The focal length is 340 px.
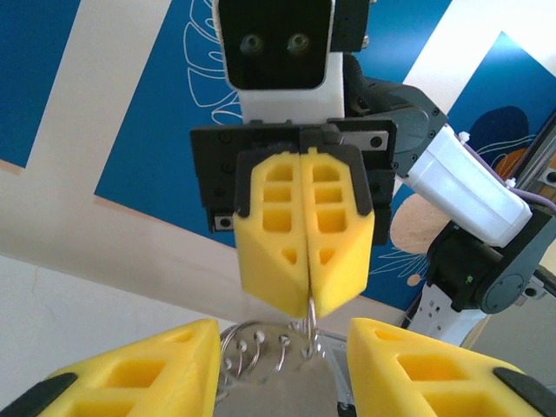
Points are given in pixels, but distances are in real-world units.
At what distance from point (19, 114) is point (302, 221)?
24.26 inches

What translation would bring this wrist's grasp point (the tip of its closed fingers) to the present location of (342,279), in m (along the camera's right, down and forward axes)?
(0.019, -0.012, 0.018)

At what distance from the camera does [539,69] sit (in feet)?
2.29

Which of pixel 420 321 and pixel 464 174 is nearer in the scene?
pixel 464 174

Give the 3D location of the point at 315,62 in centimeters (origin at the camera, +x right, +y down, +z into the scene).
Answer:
(1.5, -5.9, 13.8)

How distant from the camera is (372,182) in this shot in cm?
17.3

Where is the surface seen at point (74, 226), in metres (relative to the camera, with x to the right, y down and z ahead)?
(-0.377, 0.034, 0.626)

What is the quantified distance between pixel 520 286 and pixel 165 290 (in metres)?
0.62

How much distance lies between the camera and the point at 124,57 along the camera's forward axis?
1.773ft

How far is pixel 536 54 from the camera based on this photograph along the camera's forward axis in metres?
0.68

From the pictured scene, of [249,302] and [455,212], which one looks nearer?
[455,212]

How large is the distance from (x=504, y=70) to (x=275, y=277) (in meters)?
0.79

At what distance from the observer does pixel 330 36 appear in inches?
5.15

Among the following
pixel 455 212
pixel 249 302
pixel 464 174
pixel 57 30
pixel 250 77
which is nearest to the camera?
pixel 250 77

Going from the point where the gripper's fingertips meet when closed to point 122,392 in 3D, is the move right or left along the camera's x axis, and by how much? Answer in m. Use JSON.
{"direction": "left", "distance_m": 0.029}

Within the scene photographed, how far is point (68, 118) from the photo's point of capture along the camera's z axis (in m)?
0.56

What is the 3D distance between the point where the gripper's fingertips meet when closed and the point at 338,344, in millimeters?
801

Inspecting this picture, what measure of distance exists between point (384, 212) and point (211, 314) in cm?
66.3

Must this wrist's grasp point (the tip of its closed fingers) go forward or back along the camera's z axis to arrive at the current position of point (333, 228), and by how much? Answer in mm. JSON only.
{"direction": "forward", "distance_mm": 30}

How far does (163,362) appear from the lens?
7.0 cm

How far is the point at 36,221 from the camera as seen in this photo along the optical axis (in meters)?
0.61

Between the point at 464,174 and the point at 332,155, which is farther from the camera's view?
the point at 464,174

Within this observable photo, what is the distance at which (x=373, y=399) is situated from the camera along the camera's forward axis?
70 mm

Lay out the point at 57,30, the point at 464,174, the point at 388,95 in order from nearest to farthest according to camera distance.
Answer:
1. the point at 388,95
2. the point at 464,174
3. the point at 57,30

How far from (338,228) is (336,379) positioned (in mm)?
680

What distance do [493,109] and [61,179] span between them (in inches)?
33.68

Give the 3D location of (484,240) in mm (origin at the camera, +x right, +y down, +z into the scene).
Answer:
(221, 35, 364)
